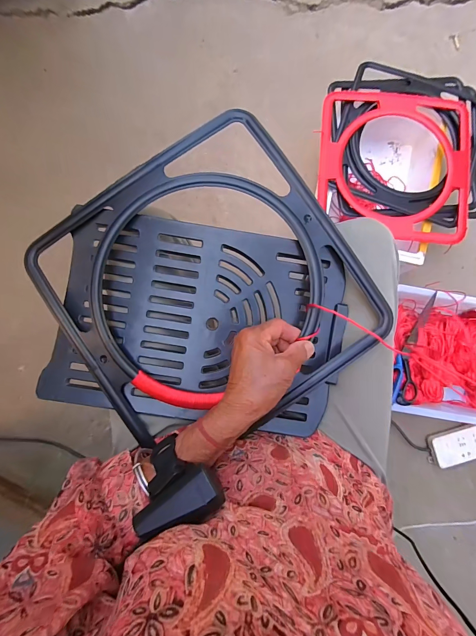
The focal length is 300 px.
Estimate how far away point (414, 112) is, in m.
0.667
